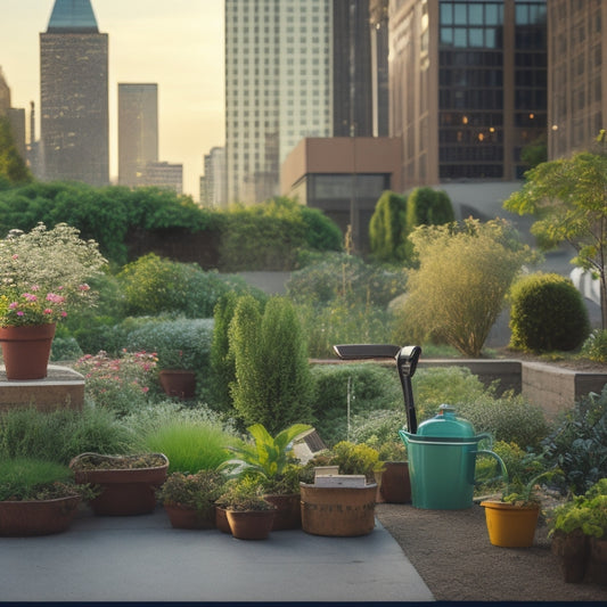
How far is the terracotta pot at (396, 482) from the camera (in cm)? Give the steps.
Edge pixels: (395, 461), (395, 504)
Real size ≈ 26.4 cm
Size in pixels = 504 - 461 = 43 px
Focal length ≈ 980 px
Depth = focal length * real size / size in pixels = 980 * 26.4 / 43 = 601.7 cm
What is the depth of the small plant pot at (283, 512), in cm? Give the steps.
Edge pixels: (283, 493), (283, 530)
Real size ≈ 19.7 cm
Size in pixels = 530 - 493 = 37 px
Depth = focal length * real size / size in pixels = 980 * 19.7 / 37 = 521.8 cm
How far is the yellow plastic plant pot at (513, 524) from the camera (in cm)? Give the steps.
Edge pixels: (481, 505), (539, 505)
Real size ≈ 28.6 cm
Size in pixels = 539 - 481 = 58 px
Depth = focal length * real size / size in pixels = 980 * 28.6 / 58 = 483.2 cm
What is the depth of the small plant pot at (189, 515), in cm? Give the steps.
Edge pixels: (166, 515), (214, 519)
Real size ≈ 25.7 cm
Size in pixels = sqrt((214 - 166)^2 + (519 - 515)^2) = 48 px
Depth = focal length * real size / size in pixels = 980 * 25.7 / 48 = 524.7 cm
